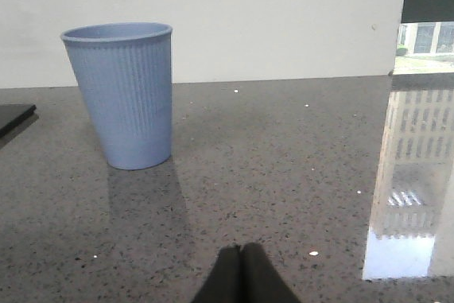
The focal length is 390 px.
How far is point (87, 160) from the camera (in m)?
0.342
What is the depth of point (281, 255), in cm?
22.5
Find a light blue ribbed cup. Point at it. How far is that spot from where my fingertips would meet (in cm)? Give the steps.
Where the fingertips would meet: at (245, 274), depth: about 11.7 cm
Light blue ribbed cup: at (121, 61), depth: about 26.9 cm
Forward = object depth - fingertip depth = 26.9 - 11.7 = 15.2 cm
Right of the fingertips: about -8.5 cm
Down from the fingertips: about -10.5 cm
Total distance = sqrt(forward^2 + right^2 + down^2) = sqrt(15.2^2 + (-8.5)^2 + (-10.5)^2) = 20.3 cm
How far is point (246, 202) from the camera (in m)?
0.275
